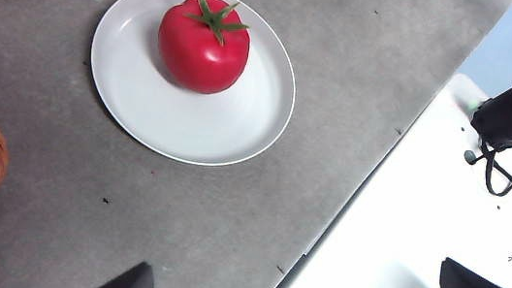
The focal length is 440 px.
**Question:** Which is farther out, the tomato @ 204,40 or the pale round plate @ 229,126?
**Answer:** The pale round plate

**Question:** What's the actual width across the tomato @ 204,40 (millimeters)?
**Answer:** Approximately 75 mm

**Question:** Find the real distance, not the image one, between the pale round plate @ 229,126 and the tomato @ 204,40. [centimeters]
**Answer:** Approximately 8.7 cm

